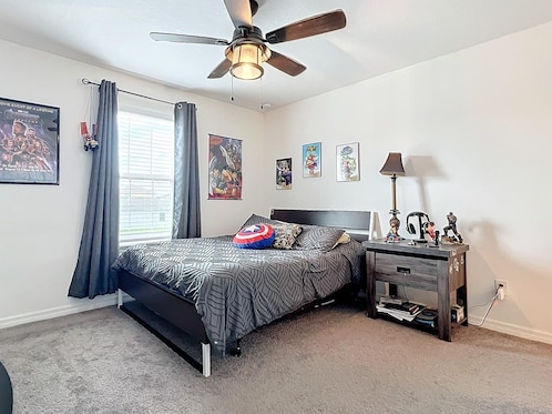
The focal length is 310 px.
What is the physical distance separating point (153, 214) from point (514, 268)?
356cm

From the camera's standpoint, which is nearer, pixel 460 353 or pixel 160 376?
pixel 160 376

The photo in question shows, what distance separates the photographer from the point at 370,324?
113 inches

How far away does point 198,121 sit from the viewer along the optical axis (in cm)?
392

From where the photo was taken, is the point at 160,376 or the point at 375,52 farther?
the point at 375,52

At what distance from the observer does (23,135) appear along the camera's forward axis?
254 cm

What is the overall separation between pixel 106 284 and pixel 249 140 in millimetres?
2723

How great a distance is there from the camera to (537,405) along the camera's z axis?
5.94 ft

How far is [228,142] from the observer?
4251 mm

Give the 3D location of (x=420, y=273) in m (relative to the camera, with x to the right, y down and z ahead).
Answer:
(1.18, 0.55, 2.68)

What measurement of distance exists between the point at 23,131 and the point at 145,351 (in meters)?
2.21

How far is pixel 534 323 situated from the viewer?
106 inches

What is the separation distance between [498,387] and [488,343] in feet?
2.25

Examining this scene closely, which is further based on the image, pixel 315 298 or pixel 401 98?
pixel 401 98

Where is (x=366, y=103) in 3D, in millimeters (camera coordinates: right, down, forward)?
(1010, -1181, 3609)

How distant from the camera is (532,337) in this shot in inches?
105

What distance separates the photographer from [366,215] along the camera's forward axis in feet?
11.7

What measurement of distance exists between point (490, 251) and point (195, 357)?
8.60ft

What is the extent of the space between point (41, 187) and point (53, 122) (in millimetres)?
625

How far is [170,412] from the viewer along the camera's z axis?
1.58 m

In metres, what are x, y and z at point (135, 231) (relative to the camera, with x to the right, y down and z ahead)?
(-1.63, 0.28, 3.39)

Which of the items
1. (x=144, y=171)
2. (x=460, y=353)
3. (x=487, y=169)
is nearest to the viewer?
(x=460, y=353)

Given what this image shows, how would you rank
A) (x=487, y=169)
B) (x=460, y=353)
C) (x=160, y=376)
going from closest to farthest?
(x=160, y=376), (x=460, y=353), (x=487, y=169)
